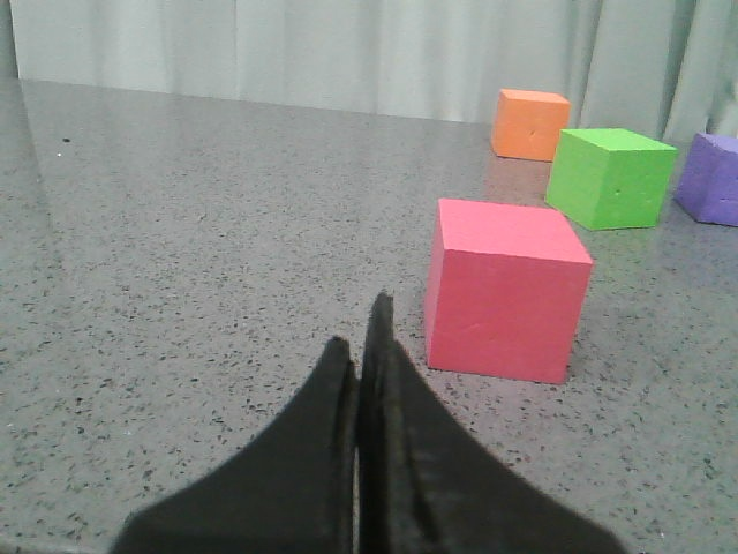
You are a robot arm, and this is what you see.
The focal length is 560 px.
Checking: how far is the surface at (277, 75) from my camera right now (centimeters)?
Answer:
73.1 centimeters
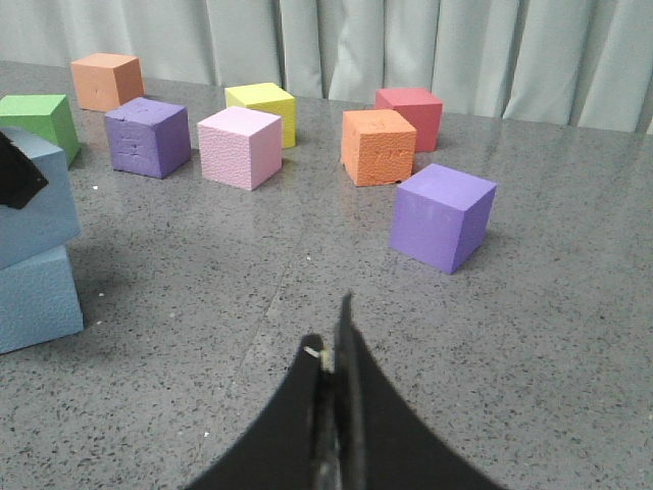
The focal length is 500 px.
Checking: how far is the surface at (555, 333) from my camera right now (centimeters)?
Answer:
35.4 centimeters
